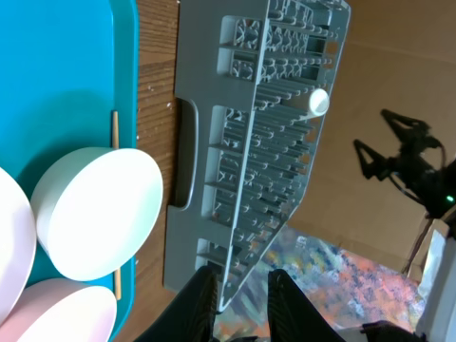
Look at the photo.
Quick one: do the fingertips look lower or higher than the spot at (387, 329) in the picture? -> higher
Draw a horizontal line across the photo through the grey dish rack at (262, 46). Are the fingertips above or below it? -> below
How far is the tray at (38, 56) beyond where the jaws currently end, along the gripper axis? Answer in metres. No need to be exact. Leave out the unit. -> 0.16
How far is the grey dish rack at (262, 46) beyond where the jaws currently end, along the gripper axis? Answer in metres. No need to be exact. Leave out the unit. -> 0.27
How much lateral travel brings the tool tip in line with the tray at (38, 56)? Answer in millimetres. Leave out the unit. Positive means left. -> 145
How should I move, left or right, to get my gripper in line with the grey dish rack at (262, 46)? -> right
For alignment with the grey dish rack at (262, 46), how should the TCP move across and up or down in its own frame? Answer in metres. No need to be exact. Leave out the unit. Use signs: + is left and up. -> (-0.02, 0.05)
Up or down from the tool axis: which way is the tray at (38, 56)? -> up
